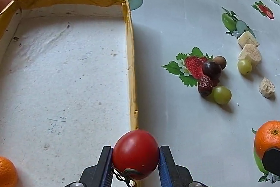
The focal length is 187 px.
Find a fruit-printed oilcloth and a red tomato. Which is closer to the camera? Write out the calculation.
Fruit-printed oilcloth: pixel (174, 5), depth ≈ 30.8 cm
Red tomato: pixel (135, 155), depth ≈ 10.5 cm
Comparison: 10.5 < 30.8
Closer: red tomato
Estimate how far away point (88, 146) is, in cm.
18.3
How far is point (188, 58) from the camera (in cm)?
26.5
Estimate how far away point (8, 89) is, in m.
0.195
